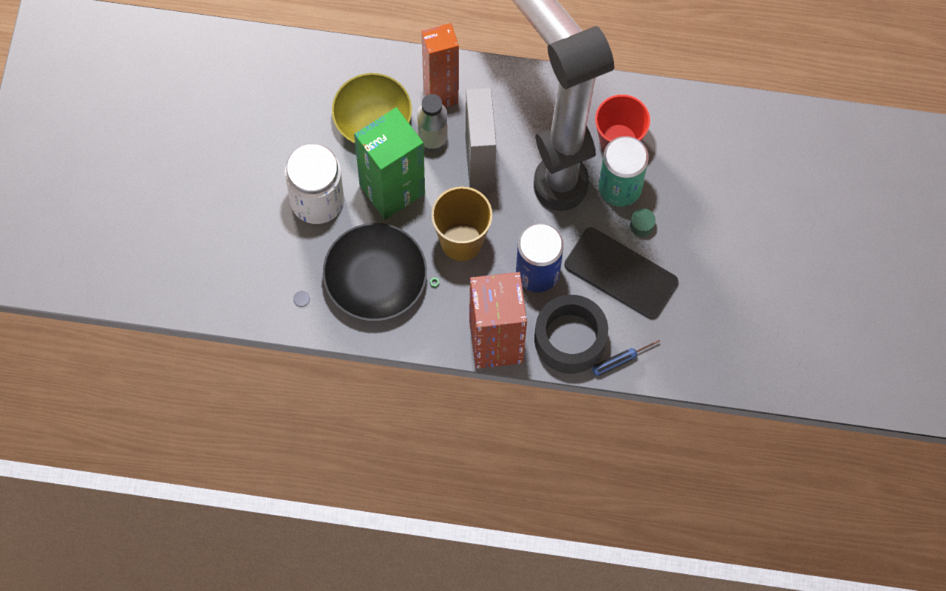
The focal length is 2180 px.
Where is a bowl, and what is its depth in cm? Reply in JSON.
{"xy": [375, 271], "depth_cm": 324.7}
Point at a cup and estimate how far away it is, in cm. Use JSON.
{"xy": [621, 119], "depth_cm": 331.5}
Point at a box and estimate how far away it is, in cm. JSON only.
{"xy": [480, 139], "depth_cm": 312.7}
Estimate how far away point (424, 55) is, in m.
3.21
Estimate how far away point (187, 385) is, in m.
4.11
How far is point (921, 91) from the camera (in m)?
4.33
